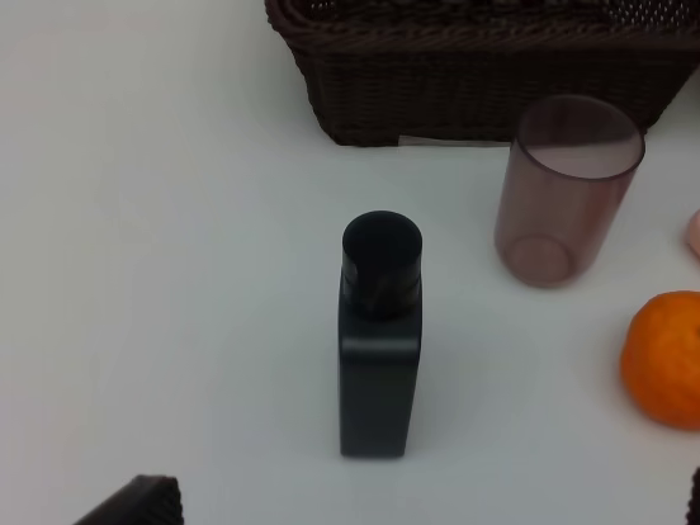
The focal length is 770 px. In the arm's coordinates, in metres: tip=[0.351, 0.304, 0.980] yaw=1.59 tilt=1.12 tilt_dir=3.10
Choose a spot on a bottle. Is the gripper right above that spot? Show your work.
Bottle: at (378, 335)
Spot straight below the gripper: below the image
Gap right in the image ≈ -0.003 m
Gap up in the image ≈ 0.128 m
Image right, in the arm's axes = (cos(yaw), sin(yaw)) = (cos(1.59), sin(1.59)) = (-0.019, 1.000)
Image up, in the arm's axes = (-sin(yaw), cos(yaw)) = (-1.000, -0.019)
Move = gap right · image right + gap up · image up = -0.003 · (-0.019, 1.000) + 0.128 · (-1.000, -0.019) = (-0.128, -0.005) m
Target = tip + move = (0.351, 0.304) + (-0.128, -0.005) = (0.223, 0.299) m
Distance to move = √((-0.128)² + (-0.005)²) = 0.128 m
Lined up (within 0.02 m)? 0.128 ≥ 0.02, so no
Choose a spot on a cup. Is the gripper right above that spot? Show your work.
Cup: at (564, 190)
Spot straight below the gripper: below the image
Gap right in the image ≈ 0.091 m
Gap up in the image ≈ 0.239 m
Image right, in the arm's axes = (cos(yaw), sin(yaw)) = (cos(1.59), sin(1.59)) = (-0.019, 1.000)
Image up, in the arm's axes = (-sin(yaw), cos(yaw)) = (-1.000, -0.019)
Move = gap right · image right + gap up · image up = 0.091 · (-0.019, 1.000) + 0.239 · (-1.000, -0.019) = (-0.241, 0.086) m
Target = tip + move = (0.351, 0.304) + (-0.241, 0.086) = (0.110, 0.390) m
Distance to move = √((-0.241)² + 0.086²) = 0.256 m
Lined up (within 0.02 m)? 0.256 ≥ 0.02, so no
